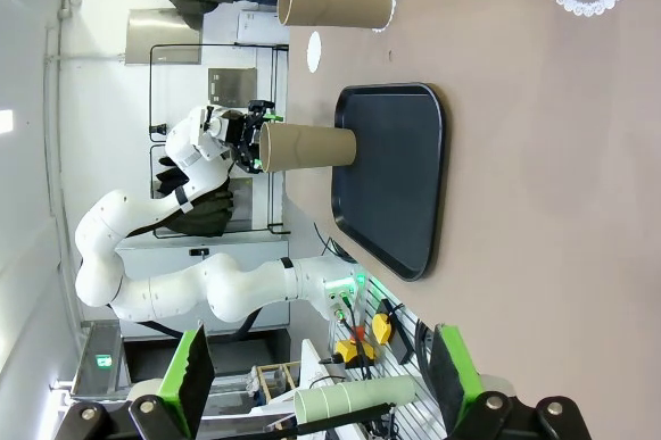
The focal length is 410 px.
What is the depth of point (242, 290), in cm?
95.5
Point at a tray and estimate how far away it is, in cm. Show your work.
Location: (385, 194)
Edges: (383, 263), (392, 84)
Apparent span = √((392 - 383)² + (263 - 84)²) = 179 px
True span ≈ 26.3 cm
Depth = focal length · true span / apparent span = 410 · 26.3 / 179 = 60.2 cm
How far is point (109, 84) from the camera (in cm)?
375.4
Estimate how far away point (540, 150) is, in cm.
32.8
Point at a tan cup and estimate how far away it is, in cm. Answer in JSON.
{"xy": [312, 0], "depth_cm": 50.3}
